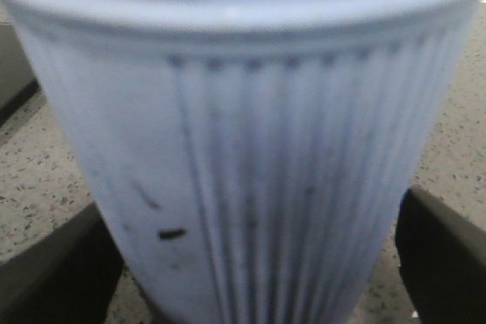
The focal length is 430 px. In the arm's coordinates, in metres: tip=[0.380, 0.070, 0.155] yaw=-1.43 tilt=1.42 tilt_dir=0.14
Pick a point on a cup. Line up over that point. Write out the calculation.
Cup: pixel (248, 104)
Spot straight below the gripper: (275, 301)
Error right in the image ≈ 0.000 m
Error up in the image ≈ -0.038 m (as if seen from straight overhead; perspective puts the point's pixel above the landing spot)
Image right, in the arm's axes = (cos(yaw), sin(yaw)) = (cos(-1.43), sin(-1.43)) = (0.140, -0.990)
Image up, in the arm's axes = (-sin(yaw), cos(yaw)) = (0.990, 0.140)
Move = error right × image right + error up × image up = 0.000 × (0.140, -0.990) + (-0.038) × (0.990, 0.140) = (-0.038, -0.005) m
Goal = tip + move = (0.380, 0.070) + (-0.038, -0.005) = (0.342, 0.065) m
Length of the move = √((-0.038)² + (-0.005)²) = 0.038 m
Lined up to begin with (within 0.02 m)? 0.038 ≥ 0.02, so no
